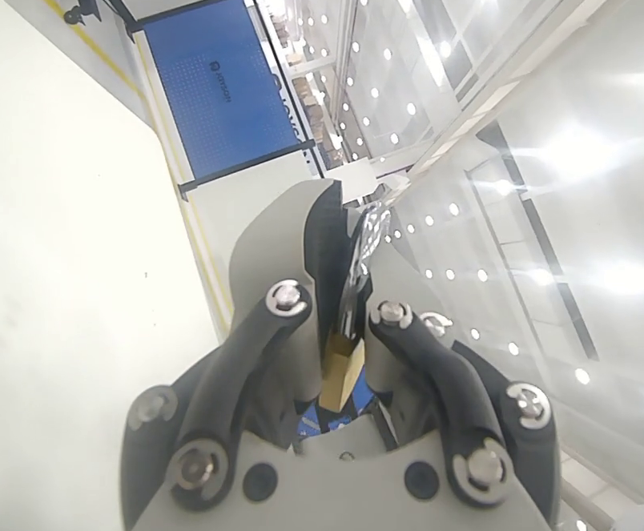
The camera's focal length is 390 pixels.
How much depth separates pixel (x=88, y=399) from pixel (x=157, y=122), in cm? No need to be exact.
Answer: 287 centimeters
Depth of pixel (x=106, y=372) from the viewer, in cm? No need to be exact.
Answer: 35 centimeters
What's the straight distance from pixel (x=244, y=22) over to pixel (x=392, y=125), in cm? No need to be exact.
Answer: 347 centimeters
